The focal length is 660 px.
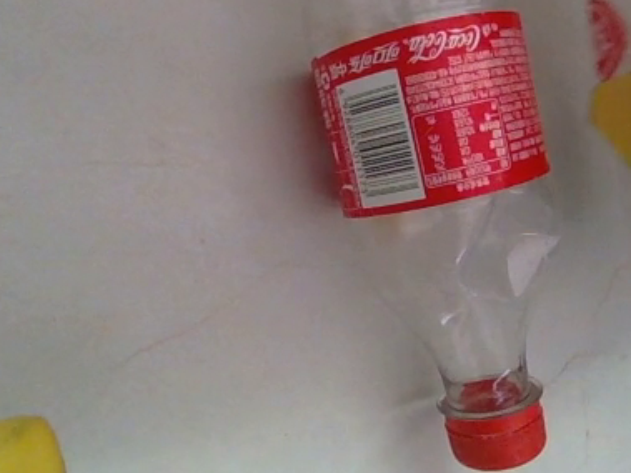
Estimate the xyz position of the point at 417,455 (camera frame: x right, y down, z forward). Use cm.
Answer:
(3.4, 7.4, 22.1)

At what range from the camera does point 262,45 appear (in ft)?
0.633

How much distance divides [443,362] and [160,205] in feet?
0.307

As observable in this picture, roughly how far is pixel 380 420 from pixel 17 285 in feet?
0.382

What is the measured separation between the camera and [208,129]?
0.182 metres

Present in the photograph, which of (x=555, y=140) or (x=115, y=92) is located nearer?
(x=115, y=92)

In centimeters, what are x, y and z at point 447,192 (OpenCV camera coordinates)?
(3.4, -1.2, 16.7)

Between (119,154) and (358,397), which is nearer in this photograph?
(119,154)

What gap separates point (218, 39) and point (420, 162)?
6.7 centimetres

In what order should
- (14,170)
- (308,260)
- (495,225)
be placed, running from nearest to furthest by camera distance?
(14,170) < (495,225) < (308,260)

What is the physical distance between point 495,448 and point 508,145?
0.304 ft

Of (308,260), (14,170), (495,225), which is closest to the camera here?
(14,170)

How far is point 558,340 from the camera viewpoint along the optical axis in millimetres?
273

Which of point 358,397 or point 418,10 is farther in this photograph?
point 358,397

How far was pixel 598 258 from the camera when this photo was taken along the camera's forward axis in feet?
0.970

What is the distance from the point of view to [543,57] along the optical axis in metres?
0.278

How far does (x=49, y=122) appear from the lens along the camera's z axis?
0.518 feet

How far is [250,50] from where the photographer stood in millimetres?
191

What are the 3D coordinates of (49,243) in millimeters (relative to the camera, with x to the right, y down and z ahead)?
(-61, 2, 157)

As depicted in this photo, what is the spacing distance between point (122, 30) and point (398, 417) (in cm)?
14.4

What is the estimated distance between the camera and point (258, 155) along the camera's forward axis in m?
0.191

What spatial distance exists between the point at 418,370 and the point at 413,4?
121 millimetres

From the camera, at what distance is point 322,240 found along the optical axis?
0.202m
